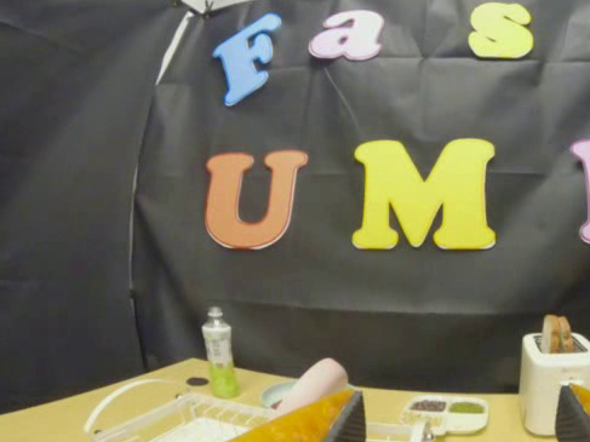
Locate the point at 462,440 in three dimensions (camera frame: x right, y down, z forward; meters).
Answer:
(0.235, 0.419, 0.505)

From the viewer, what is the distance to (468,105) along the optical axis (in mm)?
925

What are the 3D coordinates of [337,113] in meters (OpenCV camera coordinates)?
(0.102, -0.349, 1.080)

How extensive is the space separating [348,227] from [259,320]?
389 millimetres

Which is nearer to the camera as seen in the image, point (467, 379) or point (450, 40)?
point (467, 379)

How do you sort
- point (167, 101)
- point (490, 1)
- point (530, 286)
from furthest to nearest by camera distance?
point (167, 101) > point (490, 1) > point (530, 286)

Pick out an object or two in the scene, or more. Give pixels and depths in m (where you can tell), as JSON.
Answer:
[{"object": "green bottle", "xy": [219, 355], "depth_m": 0.788}, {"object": "white toaster", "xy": [560, 380]}, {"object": "pink roll", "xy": [311, 386]}, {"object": "small dish tray", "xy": [451, 414], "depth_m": 0.606}, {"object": "wire basket", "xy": [147, 407]}]

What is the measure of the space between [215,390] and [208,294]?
405 mm

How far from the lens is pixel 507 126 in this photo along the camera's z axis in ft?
2.878

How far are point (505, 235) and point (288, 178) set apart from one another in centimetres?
61.5

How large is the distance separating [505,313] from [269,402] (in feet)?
1.965

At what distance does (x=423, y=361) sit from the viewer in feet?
2.832

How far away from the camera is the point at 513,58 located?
0.888 meters

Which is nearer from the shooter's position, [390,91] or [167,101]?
[390,91]

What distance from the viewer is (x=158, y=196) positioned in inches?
49.13

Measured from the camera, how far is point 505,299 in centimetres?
80.3

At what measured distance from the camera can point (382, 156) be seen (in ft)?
3.300

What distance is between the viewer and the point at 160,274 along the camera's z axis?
124.7cm
